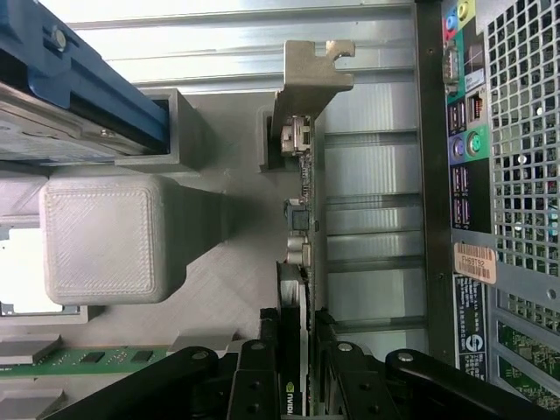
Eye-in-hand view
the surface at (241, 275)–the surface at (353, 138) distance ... 111 mm
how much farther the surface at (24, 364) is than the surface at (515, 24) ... 50 mm
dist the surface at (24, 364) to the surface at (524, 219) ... 264 mm
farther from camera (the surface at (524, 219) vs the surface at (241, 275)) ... The surface at (241, 275)
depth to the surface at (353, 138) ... 218 mm
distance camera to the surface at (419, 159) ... 217 mm
